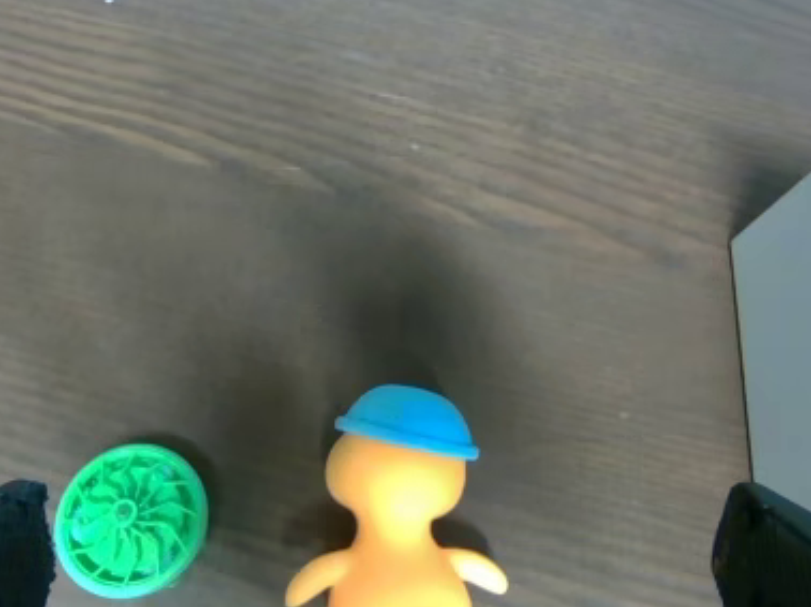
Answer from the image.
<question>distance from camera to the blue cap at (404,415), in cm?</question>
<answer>Roughly 25.1 cm</answer>
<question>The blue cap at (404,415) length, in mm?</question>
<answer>Roughly 43 mm</answer>
